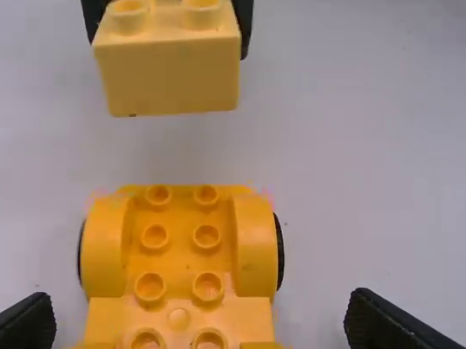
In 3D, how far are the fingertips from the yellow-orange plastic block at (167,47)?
From the end effector fingertips to the yellow-orange plastic block at (167,47) it is 6.9 cm.
